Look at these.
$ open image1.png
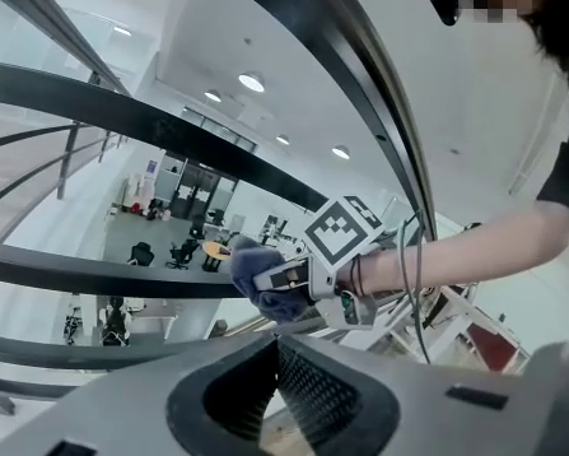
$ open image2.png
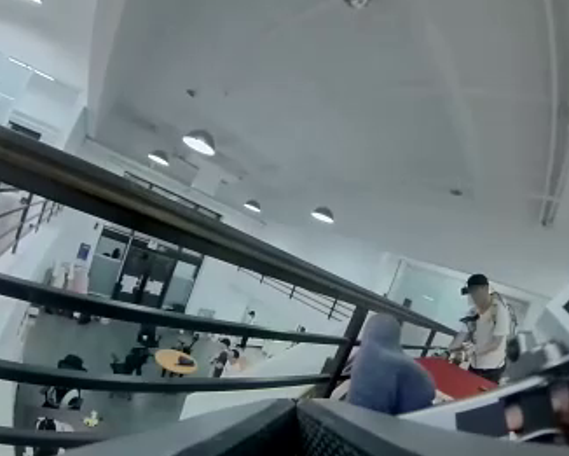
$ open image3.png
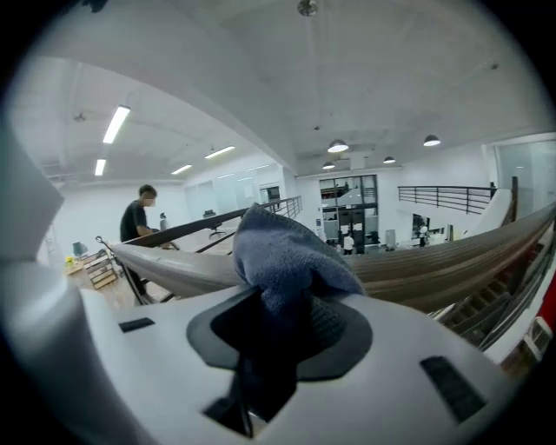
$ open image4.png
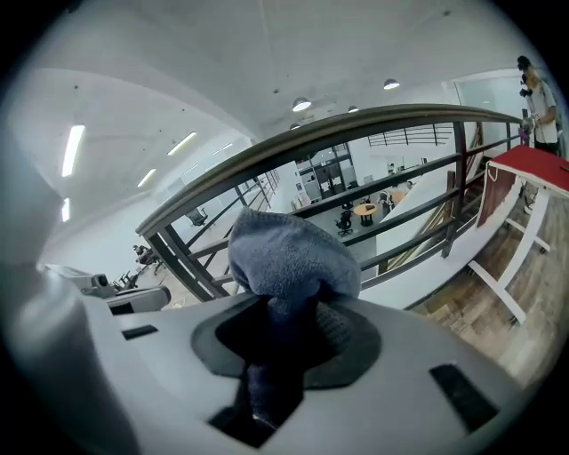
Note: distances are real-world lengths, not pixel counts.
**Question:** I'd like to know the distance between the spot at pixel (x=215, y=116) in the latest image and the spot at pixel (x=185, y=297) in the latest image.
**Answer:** 3.07 metres

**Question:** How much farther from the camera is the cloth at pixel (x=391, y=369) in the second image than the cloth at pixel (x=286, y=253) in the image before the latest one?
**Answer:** 0.05 metres

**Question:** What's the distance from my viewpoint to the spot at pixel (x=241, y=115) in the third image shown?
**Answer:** 1.52 metres

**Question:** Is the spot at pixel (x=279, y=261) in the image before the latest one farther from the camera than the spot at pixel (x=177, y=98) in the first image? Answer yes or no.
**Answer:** No

